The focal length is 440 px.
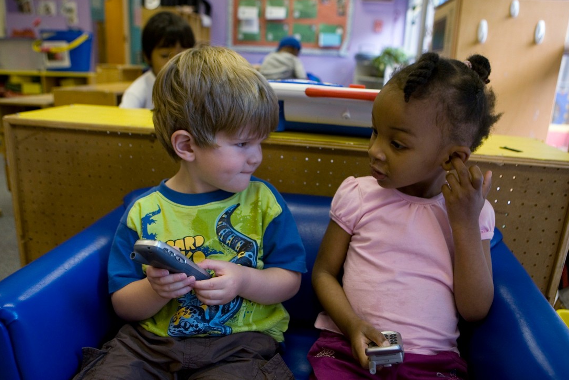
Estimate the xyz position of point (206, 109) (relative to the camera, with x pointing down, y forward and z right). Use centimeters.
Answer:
(-16, 86, -15)

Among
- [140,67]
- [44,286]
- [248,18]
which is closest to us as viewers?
[44,286]

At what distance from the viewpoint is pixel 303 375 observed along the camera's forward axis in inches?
38.1

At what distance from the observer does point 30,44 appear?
4.62 metres

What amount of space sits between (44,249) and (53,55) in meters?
3.84

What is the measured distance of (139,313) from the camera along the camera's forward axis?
91 centimetres

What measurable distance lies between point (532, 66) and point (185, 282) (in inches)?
99.4

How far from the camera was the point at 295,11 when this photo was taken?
6248 millimetres

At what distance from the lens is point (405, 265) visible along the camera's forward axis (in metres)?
0.93

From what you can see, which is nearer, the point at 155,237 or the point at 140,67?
the point at 155,237

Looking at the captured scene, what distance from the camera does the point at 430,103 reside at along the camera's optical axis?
83cm

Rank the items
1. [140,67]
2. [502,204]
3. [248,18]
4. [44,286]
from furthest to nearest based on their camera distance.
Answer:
[248,18], [140,67], [502,204], [44,286]

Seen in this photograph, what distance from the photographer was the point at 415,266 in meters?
0.93

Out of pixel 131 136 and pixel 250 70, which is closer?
pixel 250 70

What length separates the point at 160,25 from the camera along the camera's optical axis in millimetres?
2082

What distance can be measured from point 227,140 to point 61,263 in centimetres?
43

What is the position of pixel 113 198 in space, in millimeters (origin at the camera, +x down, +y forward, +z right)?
(29, 1440, -569)

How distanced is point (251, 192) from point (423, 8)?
153 inches

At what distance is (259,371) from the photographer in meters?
0.88

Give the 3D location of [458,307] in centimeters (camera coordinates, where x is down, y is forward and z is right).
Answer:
(24, 91, 36)

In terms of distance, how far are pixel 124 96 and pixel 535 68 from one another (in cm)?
227

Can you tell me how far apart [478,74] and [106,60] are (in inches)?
282

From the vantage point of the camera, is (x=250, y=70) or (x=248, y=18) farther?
(x=248, y=18)
